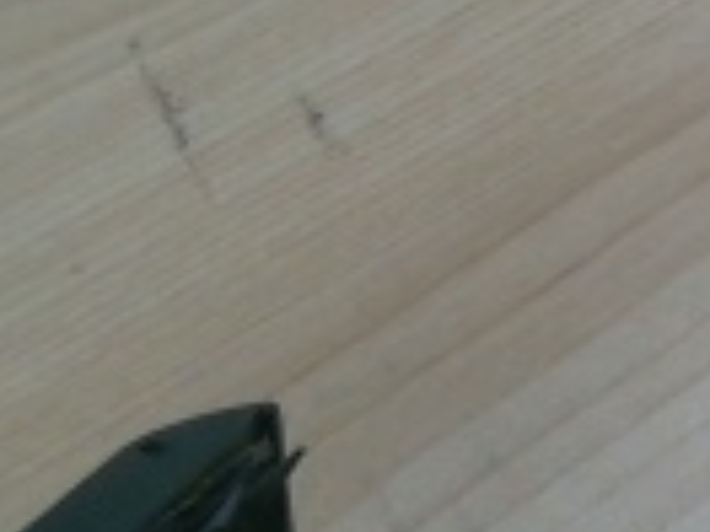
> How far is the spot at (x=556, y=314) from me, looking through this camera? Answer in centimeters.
16.9cm or so.
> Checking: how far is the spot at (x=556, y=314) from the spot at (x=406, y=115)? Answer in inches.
The distance is about 1.9in.
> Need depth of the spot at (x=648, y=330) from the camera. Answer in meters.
It's roughly 0.162m from the lens.
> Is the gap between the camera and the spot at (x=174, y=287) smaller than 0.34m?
yes
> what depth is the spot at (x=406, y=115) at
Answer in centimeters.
Roughly 19.8cm.
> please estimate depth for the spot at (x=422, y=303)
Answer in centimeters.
17.8cm from the camera.
